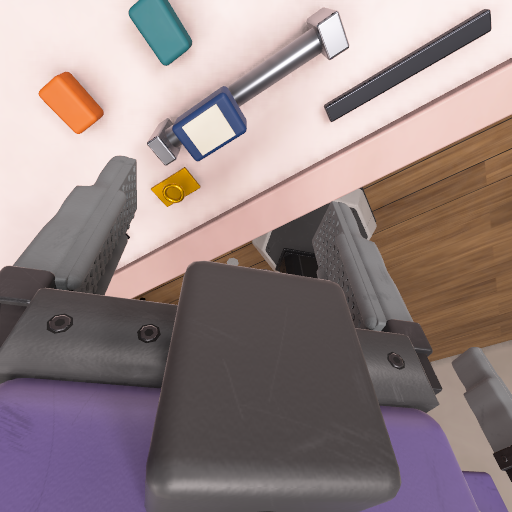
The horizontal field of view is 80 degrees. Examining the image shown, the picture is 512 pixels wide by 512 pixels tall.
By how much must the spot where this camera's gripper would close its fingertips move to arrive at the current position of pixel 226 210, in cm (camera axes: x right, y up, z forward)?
(-3.9, 5.2, 36.6)

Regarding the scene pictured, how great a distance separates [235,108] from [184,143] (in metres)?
0.066

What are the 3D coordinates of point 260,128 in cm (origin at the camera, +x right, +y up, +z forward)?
(0.6, 18.1, 43.3)

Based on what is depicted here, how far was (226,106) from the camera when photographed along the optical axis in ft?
1.010

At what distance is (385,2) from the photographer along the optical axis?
344 millimetres

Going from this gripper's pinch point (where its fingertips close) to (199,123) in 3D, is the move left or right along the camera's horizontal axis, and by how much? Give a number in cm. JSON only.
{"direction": "left", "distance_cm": 4.8}

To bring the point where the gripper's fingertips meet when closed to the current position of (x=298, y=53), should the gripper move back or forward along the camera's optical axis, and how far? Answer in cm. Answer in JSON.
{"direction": "forward", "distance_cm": 17.4}

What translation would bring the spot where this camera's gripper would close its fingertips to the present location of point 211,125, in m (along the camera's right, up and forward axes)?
(-0.035, 0.110, 0.162)

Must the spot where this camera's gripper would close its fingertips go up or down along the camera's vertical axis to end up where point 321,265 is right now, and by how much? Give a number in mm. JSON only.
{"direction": "down", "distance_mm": 31}

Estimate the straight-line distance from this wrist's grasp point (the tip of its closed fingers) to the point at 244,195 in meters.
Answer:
0.355

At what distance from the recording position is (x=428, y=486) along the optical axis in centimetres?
5.7

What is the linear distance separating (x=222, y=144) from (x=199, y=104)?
1.81 inches

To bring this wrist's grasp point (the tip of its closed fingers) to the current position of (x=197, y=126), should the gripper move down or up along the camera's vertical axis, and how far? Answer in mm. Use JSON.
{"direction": "up", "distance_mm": 109}

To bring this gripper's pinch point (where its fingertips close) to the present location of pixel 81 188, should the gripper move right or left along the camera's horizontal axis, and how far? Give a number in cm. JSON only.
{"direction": "left", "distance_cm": 5.3}

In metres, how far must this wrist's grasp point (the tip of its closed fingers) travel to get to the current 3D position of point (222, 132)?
0.199

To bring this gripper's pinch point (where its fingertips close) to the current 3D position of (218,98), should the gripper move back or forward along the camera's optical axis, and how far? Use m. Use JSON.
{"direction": "forward", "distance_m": 0.148}

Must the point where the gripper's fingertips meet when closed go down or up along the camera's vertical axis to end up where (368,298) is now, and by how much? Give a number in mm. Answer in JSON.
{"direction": "down", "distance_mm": 41}

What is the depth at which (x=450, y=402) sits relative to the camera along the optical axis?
218.8 cm

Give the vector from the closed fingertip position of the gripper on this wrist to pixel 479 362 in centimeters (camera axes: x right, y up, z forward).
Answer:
(19.7, -11.5, 9.8)

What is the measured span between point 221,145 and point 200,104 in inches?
1.78
